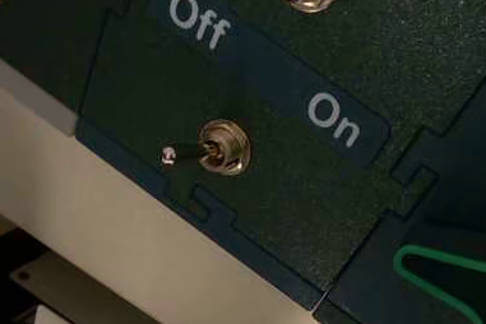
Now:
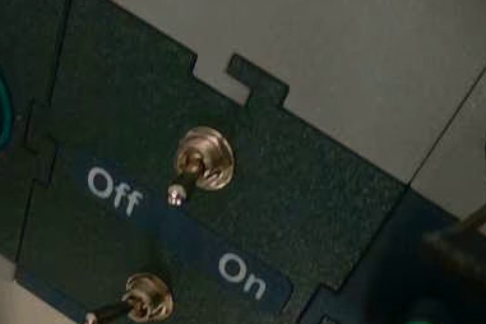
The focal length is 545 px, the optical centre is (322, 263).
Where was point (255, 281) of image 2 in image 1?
[348, 125]
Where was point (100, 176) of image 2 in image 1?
[184, 3]
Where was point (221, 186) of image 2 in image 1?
[323, 8]
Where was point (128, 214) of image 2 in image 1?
[211, 48]
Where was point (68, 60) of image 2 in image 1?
out of view
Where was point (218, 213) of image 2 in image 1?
[316, 42]
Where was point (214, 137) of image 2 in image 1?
out of view
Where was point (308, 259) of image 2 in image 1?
[412, 97]
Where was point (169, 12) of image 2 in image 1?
out of view
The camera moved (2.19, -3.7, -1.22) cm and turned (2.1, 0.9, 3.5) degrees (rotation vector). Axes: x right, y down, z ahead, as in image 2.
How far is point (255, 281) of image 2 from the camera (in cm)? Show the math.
Match in image 1: (348, 125)
Lens distortion: small
Without the rotation = (348, 125) rotated by (-2.1, -0.9, -3.5) degrees = (331, 145)
Disparity in y = 145 - 281 = -136 px
Pixels from centre = 145 - 263 = -118 px
Depth = (focal length × move down - pixels from centre × move ahead) / disparity = (545 × (-3.7) - (-118) × (-1.22)) / (-136) = (-2016.5 - 143.96) / (-136) = -2160.46 / (-136) = 15.9 cm
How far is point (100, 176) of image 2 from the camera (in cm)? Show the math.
Match in image 1: (184, 3)
Lens distortion: small
Without the rotation = (184, 3) rotated by (-2.1, -0.9, -3.5) degrees = (162, 35)
Disparity in y = 35 - 176 = -141 px
Pixels from centre = 35 - 263 = -228 px
Depth = (focal length × move down - pixels from centre × move ahead) / disparity = (545 × (-3.7) - (-228) × (-1.22)) / (-141) = (-2016.5 - 278.16) / (-141) = -2294.66 / (-141) = 16.3 cm
